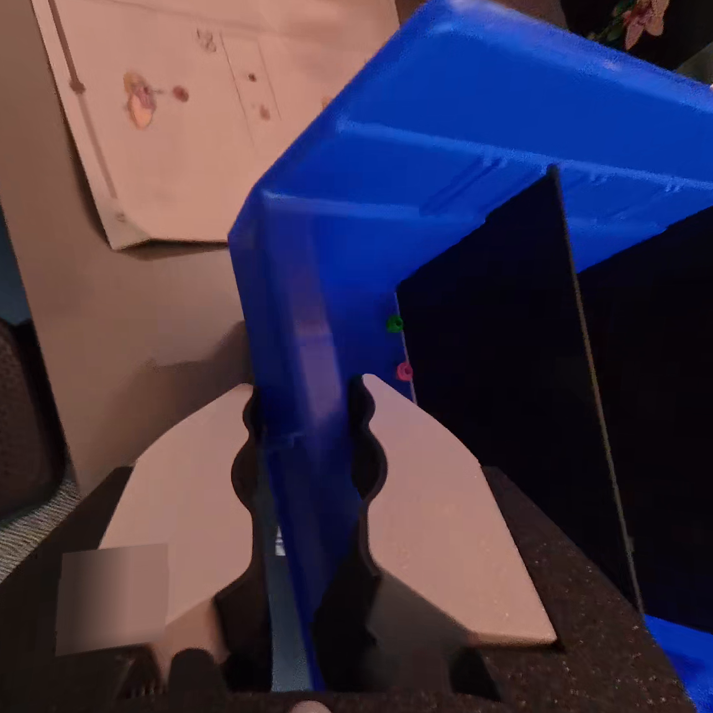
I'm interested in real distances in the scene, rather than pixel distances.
The direct distance between the spot at pixel column 183, row 425 and the spot at pixel column 711, row 408 works out to 9 inches.
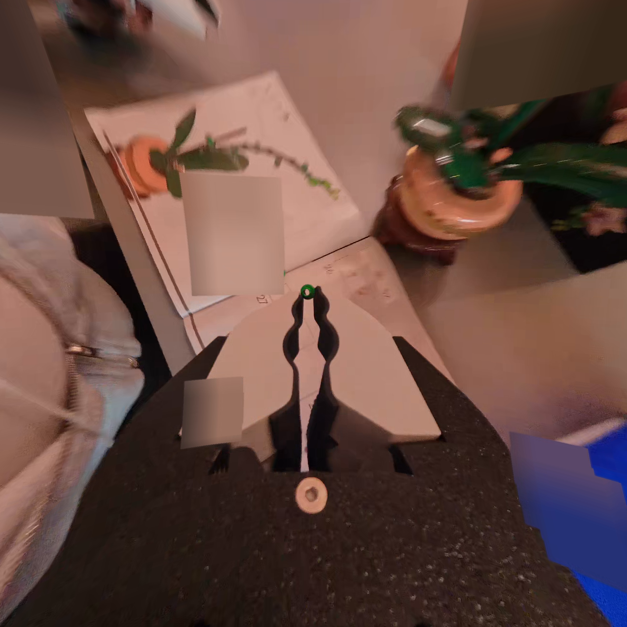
The direct distance between the spot at pixel column 254, row 123 and the spot at pixel column 588, row 203 works out to 12 inches.
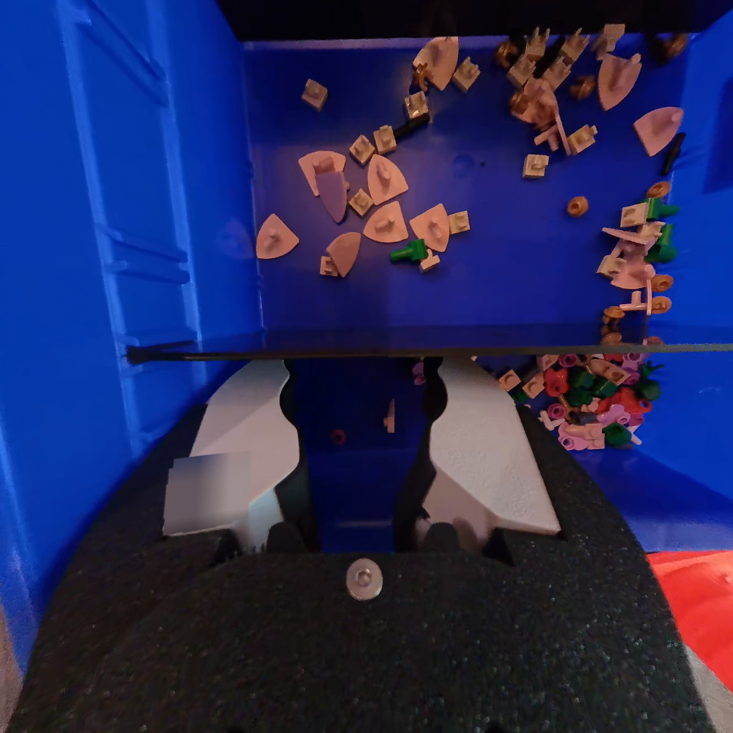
The direct distance between the spot at pixel column 527, row 393 and the spot at pixel column 480, row 521 works out to 4 inches.
